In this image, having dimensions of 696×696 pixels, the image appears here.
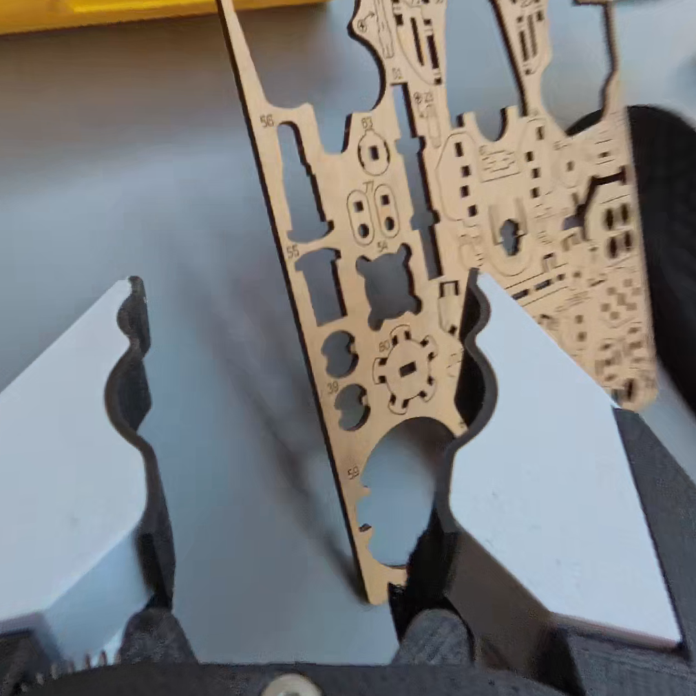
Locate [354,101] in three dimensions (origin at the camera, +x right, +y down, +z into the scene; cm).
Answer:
(0.1, -10.4, 22.9)

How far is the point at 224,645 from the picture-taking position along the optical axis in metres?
0.14

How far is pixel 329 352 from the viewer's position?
0.17 m

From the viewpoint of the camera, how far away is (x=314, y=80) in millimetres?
222

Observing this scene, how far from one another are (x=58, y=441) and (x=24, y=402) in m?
0.01

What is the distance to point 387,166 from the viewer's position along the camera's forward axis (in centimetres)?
15.3

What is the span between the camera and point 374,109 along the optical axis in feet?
0.49

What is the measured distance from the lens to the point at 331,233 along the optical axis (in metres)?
0.14

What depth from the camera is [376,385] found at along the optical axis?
16.1cm

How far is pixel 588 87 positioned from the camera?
0.32 metres

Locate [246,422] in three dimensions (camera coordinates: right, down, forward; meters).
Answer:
(-0.031, 0.022, 0.166)

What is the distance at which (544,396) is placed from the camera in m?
0.10

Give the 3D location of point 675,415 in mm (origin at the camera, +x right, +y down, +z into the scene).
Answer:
(144, 29, 260)

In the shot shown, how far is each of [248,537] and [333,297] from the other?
0.08m
